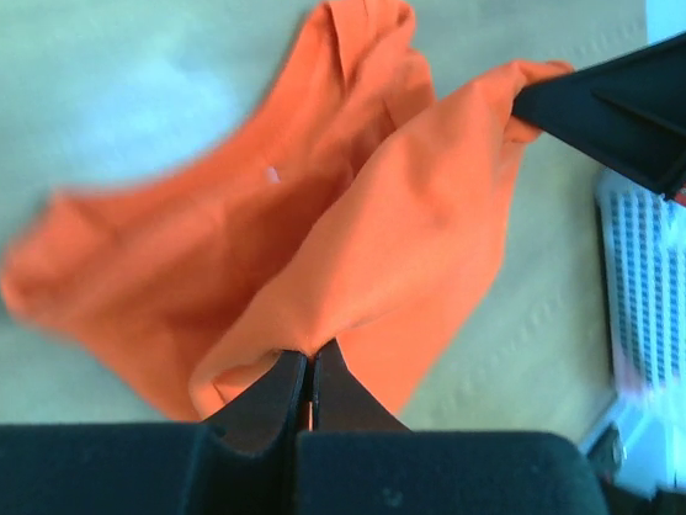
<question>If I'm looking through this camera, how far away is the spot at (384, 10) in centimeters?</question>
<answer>The camera depth at the spot at (384, 10) is 28.3 cm.</answer>
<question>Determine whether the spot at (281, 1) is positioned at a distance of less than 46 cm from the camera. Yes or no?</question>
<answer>Yes.</answer>
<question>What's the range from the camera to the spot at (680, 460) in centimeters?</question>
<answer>Measured from the camera, the spot at (680, 460) is 75.9 cm away.</answer>
